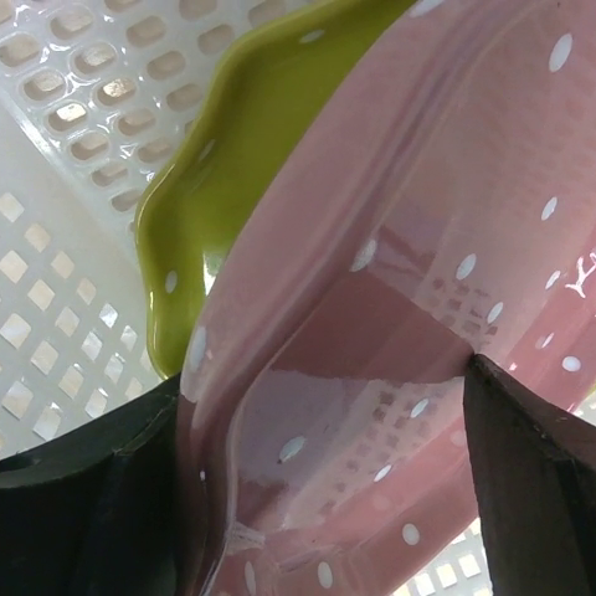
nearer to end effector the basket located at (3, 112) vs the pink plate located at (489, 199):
The pink plate
